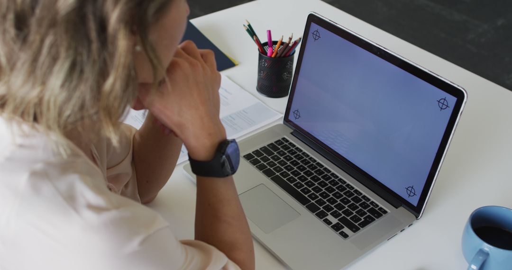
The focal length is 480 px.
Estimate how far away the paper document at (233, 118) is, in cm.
118.7
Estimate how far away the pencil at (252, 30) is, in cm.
127.8
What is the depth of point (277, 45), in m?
1.222
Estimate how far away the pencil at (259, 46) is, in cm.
122.6
